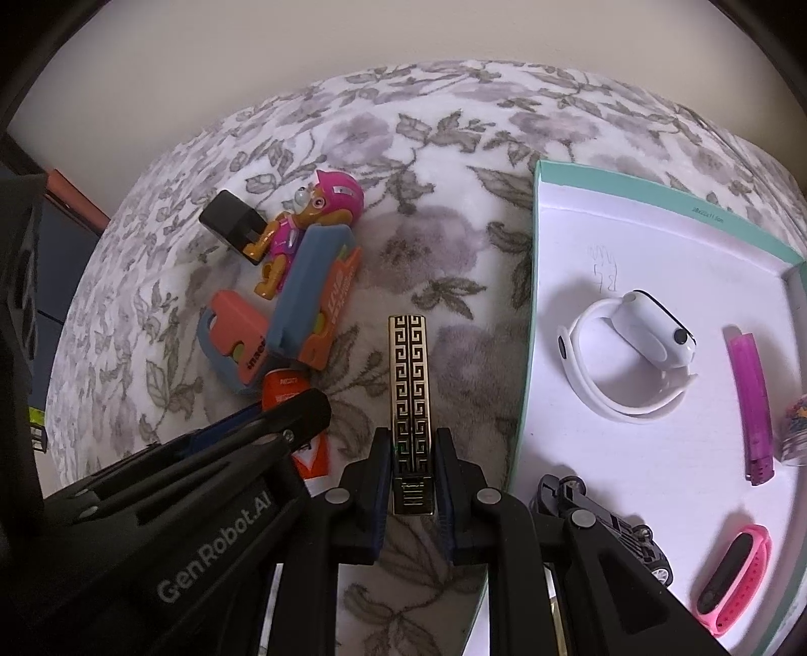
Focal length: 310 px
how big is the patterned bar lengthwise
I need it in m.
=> 0.080m
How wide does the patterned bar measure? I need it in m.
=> 0.015m
